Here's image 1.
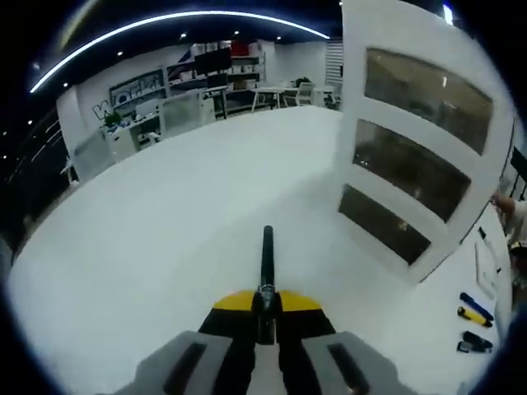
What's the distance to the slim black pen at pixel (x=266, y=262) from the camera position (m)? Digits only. 0.149
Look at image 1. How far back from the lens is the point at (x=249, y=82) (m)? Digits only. 4.253
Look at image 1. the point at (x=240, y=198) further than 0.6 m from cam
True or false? False.
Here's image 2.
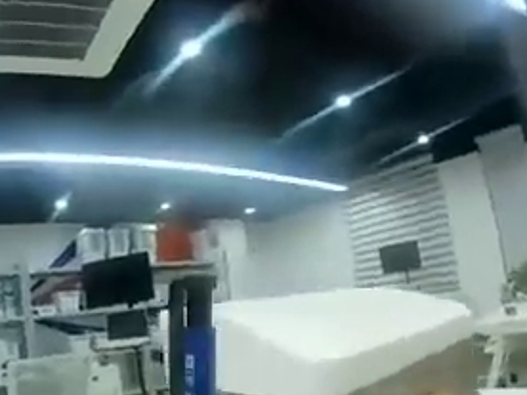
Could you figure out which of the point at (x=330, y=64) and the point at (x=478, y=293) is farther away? point at (x=478, y=293)
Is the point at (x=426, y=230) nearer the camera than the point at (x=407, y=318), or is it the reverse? point at (x=407, y=318)
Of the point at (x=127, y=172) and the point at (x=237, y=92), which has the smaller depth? point at (x=237, y=92)
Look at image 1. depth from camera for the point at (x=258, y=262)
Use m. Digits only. 0.174
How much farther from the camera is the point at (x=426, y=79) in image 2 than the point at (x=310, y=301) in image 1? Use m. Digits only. 3.460
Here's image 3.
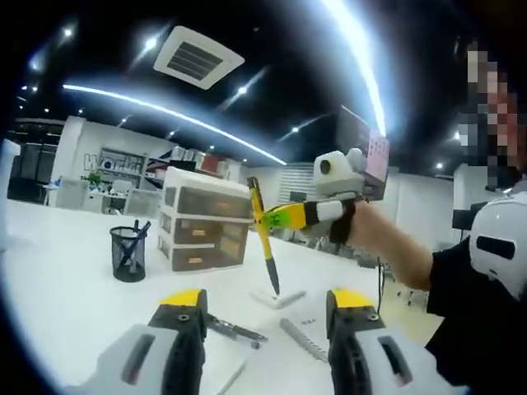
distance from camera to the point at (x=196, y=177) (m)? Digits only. 0.368
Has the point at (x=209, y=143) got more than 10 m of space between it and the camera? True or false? False.
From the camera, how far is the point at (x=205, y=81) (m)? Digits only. 1.768
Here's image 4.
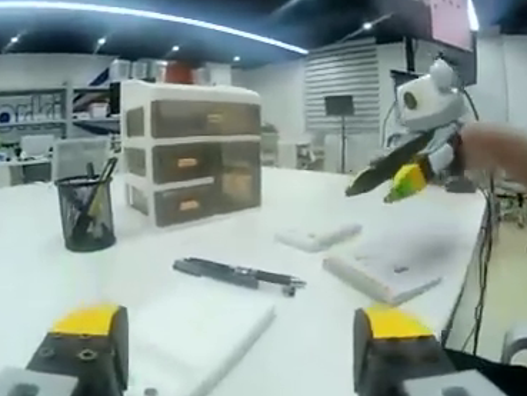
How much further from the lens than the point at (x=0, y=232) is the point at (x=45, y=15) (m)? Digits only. 2.366
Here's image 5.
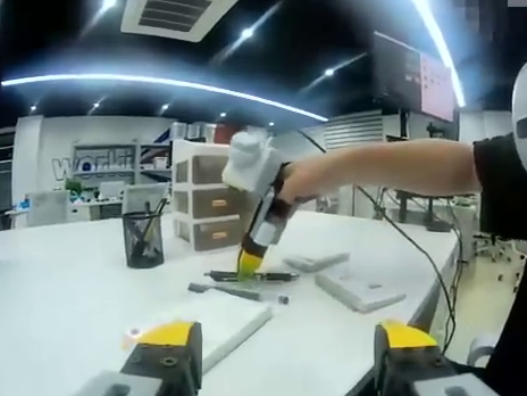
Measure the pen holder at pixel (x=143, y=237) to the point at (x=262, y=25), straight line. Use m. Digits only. 2.889
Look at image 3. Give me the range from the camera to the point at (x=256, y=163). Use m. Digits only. 6.126
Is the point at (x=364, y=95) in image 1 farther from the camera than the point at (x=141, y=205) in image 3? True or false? False.
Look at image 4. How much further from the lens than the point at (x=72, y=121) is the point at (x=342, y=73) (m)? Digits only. 0.914
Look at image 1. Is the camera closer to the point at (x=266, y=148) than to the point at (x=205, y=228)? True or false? False.
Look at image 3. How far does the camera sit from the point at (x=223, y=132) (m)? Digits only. 3.985
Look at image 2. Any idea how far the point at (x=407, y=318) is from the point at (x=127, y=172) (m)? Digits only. 4.561
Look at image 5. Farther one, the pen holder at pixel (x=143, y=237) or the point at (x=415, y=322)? pen holder at pixel (x=143, y=237)
